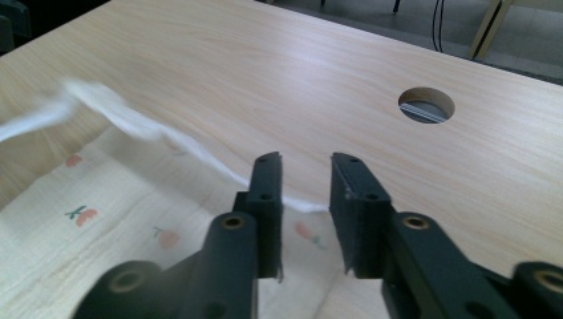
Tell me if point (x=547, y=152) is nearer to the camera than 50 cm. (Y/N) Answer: Y
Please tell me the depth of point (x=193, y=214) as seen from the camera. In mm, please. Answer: 231
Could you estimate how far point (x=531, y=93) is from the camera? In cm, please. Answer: 26.4
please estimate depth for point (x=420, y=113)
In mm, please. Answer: 270
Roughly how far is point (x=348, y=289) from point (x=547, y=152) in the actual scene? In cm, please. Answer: 19.3
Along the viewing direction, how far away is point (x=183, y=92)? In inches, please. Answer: 12.9
